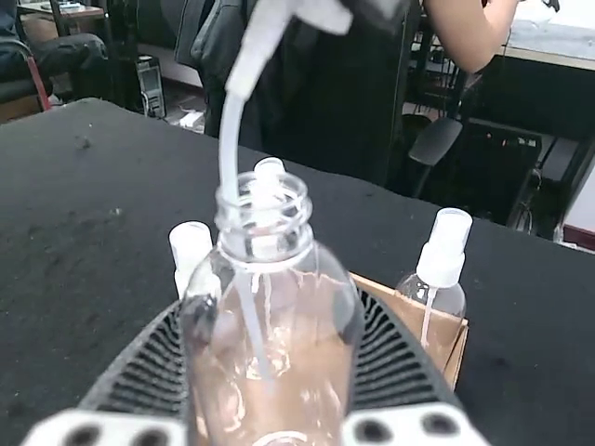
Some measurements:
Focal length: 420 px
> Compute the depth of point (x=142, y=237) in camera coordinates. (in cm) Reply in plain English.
Point (x=142, y=237) has a depth from the camera of 46.9 cm.
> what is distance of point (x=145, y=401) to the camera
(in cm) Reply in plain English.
The camera sees point (x=145, y=401) at a depth of 8.4 cm.
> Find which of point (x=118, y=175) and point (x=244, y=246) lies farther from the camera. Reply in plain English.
Checking point (x=118, y=175) against point (x=244, y=246), the farther from the camera turns out to be point (x=118, y=175).
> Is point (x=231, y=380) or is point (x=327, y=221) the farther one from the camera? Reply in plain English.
Comparing point (x=231, y=380) with point (x=327, y=221), the object at greater depth is point (x=327, y=221).
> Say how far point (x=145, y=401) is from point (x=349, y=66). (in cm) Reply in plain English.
From point (x=145, y=401) to point (x=349, y=66) it is 70.0 cm.
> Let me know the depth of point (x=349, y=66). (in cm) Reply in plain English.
By my estimate, point (x=349, y=66) is 70.9 cm from the camera.
